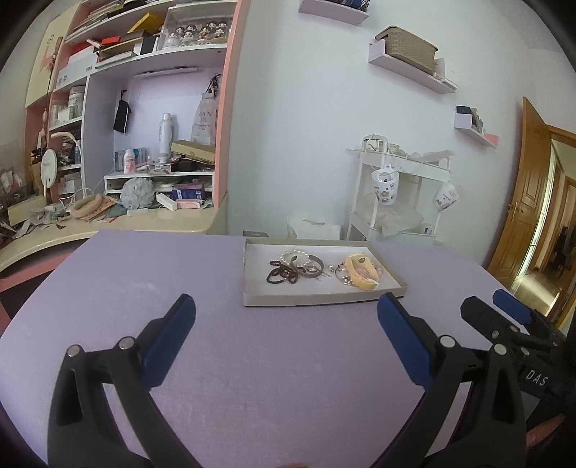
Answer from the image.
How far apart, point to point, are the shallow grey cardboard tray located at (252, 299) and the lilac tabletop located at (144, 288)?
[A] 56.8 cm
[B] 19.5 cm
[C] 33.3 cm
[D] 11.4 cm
B
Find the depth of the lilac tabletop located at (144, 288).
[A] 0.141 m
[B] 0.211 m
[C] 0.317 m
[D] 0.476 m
C
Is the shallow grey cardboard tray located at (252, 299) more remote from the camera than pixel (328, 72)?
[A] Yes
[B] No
B
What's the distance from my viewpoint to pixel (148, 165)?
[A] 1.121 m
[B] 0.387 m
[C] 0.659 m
C
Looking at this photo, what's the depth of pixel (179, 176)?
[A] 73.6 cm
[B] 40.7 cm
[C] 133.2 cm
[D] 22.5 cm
A
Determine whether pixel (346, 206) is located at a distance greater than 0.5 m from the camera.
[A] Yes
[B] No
A
